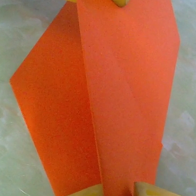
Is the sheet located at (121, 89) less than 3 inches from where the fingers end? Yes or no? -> Yes
